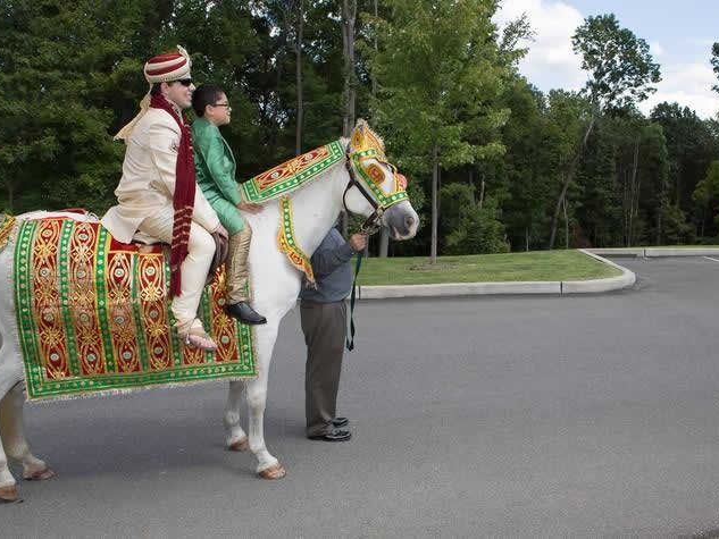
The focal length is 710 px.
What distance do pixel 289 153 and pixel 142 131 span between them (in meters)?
29.3

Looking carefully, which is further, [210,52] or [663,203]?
[663,203]

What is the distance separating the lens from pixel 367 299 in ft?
37.7

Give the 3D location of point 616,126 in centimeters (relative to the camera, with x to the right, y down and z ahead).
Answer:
(2127, -1185, 5830)

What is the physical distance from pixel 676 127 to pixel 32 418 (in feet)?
220

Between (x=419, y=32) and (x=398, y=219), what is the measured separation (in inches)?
444

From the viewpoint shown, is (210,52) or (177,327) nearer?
(177,327)

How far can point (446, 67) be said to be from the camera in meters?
15.1

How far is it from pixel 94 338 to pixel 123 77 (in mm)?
24692

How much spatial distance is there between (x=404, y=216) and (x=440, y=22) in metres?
11.5

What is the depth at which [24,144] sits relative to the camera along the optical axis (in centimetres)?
2373

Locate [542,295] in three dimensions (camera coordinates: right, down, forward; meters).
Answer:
(3.02, 0.43, 11.65)

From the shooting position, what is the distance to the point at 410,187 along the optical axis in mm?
29379

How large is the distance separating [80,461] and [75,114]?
68.2ft

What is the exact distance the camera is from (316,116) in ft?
104

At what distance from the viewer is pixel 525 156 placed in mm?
47334

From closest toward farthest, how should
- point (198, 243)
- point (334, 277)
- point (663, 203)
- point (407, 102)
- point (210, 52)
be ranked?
point (198, 243) → point (334, 277) → point (407, 102) → point (210, 52) → point (663, 203)

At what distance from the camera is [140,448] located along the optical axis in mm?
5145

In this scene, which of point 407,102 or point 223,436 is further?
point 407,102

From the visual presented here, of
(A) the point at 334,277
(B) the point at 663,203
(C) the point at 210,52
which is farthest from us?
(B) the point at 663,203

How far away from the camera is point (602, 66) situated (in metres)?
44.9

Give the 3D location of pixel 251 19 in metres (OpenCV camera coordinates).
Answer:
(-5.01, -11.64, 33.43)

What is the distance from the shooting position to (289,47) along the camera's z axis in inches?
1317
